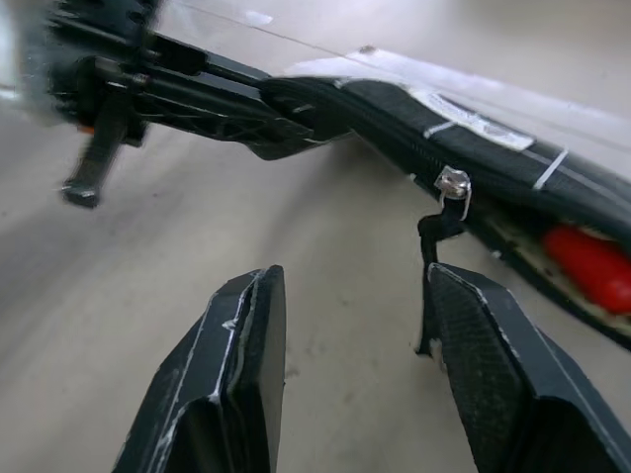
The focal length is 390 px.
### From this vantage point, how far off is the spot at (256, 43)? Reply in plain English.
Roughly 33.7 cm from the viewpoint.

### From this vantage point, how far off is the spot at (137, 257)? Reply in plain English.
It's 23.6 cm away.

### How far is the spot at (199, 346) from the spot at (137, 257)? Reply in plain English.
They're about 19.5 cm apart.

### Which one is closer up, the spot at (199, 346) or the spot at (65, 35)? Reply in plain English.
The nearer one is the spot at (199, 346).

### Tell me the distance from the viewpoint to the spot at (290, 87). Reply in plain English.
Close to 16.2 cm.

### What's the camera's distance to the spot at (86, 165)? Reply in plain English.
About 14.8 cm.

